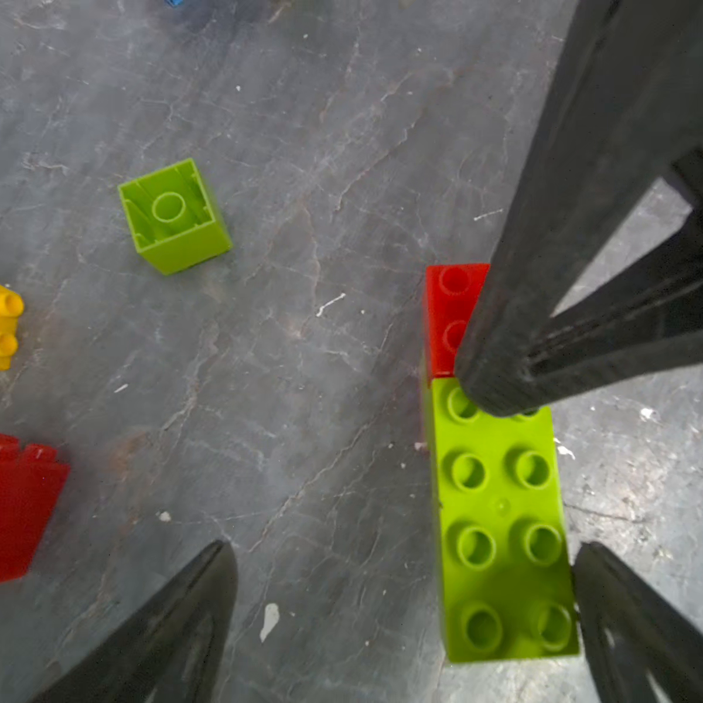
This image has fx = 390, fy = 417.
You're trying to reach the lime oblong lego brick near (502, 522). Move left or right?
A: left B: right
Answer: B
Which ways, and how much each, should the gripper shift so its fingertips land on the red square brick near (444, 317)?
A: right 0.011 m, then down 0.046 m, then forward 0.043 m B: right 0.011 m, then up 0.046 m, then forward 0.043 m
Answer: B
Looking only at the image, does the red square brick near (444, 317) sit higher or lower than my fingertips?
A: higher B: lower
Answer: A
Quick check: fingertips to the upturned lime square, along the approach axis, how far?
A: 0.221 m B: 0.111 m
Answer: B
